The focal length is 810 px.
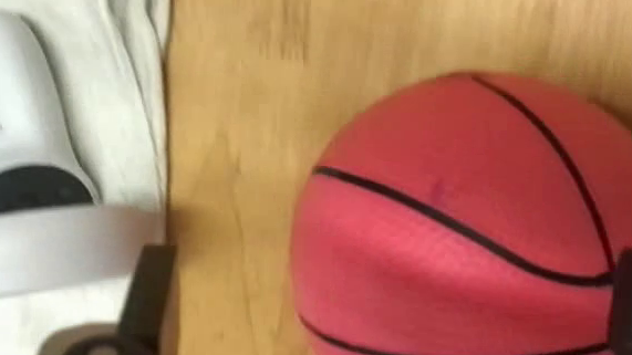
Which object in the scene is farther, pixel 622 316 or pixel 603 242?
pixel 603 242

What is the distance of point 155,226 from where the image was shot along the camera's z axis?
346mm

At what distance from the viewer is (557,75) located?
30.7cm

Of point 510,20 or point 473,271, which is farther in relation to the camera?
point 510,20

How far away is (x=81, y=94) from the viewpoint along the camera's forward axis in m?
0.356

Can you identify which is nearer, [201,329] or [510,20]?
[510,20]

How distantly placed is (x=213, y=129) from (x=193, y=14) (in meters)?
0.051

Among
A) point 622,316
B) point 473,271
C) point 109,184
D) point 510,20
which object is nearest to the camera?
point 622,316

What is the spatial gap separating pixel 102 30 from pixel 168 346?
238 millimetres

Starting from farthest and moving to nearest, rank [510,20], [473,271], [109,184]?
[109,184]
[510,20]
[473,271]

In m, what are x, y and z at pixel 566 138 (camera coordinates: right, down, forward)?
(0.065, -0.010, 0.218)

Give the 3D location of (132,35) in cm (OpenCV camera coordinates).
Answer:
(-8.0, -6.2, 34.8)

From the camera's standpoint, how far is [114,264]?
31.9cm

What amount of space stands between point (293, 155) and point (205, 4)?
0.247 feet

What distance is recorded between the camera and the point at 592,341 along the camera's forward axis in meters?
0.204

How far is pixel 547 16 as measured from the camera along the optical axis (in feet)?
0.999

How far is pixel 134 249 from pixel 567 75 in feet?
0.589

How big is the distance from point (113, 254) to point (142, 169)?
5.3cm

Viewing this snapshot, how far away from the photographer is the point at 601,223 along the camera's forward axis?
20.7cm

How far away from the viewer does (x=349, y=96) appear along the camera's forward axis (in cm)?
33.3

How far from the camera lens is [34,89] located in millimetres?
346

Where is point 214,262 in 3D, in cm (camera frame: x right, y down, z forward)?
(-4.6, 3.8, 36.2)

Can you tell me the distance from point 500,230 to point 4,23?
0.248m
